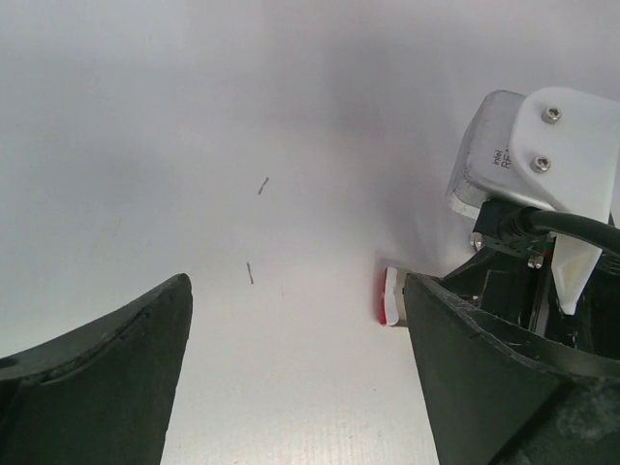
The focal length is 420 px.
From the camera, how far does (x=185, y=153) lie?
0.235 m

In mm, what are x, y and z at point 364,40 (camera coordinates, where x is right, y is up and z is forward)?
(40, 141, 307)

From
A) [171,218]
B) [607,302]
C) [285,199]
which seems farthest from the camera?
[285,199]

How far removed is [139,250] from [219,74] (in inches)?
4.59

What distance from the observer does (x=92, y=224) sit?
0.208m

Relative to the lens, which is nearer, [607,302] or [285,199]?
[607,302]

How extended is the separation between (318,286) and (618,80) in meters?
0.436

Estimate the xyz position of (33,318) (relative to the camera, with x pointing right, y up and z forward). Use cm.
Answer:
(-12.9, -4.0, 19.1)

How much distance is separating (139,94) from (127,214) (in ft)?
0.223

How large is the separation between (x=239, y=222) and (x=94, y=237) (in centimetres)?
7.7

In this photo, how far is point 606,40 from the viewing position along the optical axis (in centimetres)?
46.2

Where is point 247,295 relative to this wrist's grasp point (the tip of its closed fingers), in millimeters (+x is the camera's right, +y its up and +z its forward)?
(-31, -18, 89)

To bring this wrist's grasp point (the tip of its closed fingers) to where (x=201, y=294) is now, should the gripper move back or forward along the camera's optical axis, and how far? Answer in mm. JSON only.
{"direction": "forward", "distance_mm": 77}

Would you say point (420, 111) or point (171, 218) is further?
point (420, 111)

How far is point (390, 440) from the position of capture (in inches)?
10.37

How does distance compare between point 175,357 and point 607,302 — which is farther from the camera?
point 607,302

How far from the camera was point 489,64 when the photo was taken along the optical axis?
36.7cm

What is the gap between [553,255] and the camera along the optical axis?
155 millimetres

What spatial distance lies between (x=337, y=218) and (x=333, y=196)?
0.015 metres

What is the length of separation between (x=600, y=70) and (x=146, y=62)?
1.504ft

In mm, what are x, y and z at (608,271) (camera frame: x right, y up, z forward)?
(119, -16, 167)

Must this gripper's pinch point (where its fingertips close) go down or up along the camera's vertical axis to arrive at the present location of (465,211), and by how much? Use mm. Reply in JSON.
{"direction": "up", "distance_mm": 26}

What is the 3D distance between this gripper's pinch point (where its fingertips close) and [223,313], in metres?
0.096

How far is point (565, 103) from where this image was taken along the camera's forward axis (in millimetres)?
137

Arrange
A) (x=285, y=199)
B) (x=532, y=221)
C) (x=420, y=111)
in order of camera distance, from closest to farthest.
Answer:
(x=532, y=221), (x=285, y=199), (x=420, y=111)

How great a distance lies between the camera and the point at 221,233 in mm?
237

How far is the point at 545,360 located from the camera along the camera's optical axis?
0.239 feet
